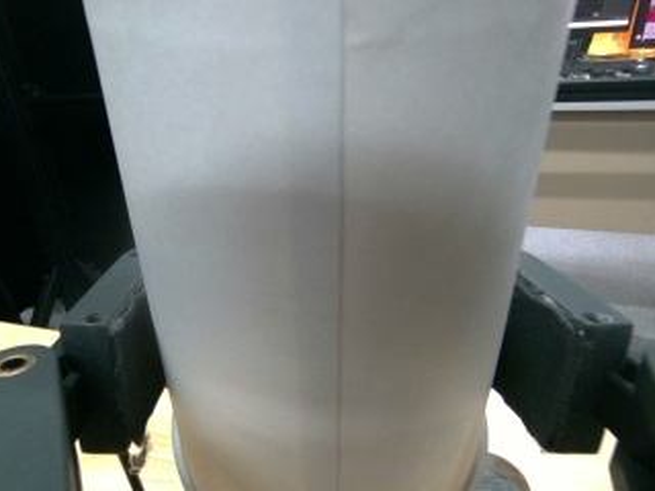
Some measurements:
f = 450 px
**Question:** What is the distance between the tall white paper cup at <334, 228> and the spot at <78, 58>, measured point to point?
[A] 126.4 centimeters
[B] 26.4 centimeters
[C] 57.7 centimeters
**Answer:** [A]

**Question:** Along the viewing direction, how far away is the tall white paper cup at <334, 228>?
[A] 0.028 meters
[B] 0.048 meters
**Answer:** [B]

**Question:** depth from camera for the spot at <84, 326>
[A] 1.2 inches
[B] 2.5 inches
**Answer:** [B]

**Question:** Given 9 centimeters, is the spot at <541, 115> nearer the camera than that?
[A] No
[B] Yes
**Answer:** [B]

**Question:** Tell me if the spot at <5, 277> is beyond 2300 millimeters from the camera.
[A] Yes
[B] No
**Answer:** [B]

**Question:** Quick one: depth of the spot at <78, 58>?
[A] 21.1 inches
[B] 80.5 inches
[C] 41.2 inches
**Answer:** [C]

